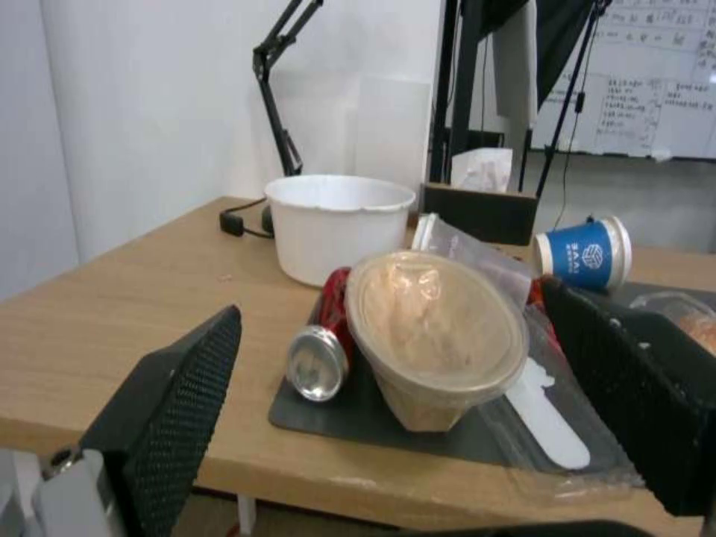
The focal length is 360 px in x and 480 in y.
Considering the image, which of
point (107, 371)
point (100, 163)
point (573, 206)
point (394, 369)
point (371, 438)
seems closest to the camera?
point (394, 369)

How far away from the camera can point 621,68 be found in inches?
89.80

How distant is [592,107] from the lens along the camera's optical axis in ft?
7.728

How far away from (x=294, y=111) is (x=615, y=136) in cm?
246.7

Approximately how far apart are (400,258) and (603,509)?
23.8cm

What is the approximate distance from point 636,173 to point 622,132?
44.6 centimetres

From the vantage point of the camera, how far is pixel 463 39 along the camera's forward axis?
0.874 meters

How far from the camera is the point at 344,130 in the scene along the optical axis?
0.823 m

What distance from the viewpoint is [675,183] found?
2.656m

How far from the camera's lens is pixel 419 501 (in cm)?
23.8

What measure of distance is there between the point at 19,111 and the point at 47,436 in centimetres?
80.8

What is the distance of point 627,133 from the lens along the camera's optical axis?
238.4 centimetres

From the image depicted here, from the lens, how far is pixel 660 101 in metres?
2.316

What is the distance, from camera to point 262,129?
0.845 m

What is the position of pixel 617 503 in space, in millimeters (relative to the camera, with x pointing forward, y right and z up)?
(243, 174, -114)

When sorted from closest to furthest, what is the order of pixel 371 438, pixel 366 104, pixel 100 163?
pixel 371 438 → pixel 366 104 → pixel 100 163

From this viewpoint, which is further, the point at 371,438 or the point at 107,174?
the point at 107,174

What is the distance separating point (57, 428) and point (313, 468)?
189 mm

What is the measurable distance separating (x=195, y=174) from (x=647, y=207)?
10.408 ft

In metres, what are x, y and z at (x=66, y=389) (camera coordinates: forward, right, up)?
(0.293, -0.238, -0.069)

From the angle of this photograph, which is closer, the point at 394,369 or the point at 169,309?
the point at 394,369

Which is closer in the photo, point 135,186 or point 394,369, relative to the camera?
point 394,369

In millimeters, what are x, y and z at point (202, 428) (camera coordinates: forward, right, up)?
(91, -39, -29)
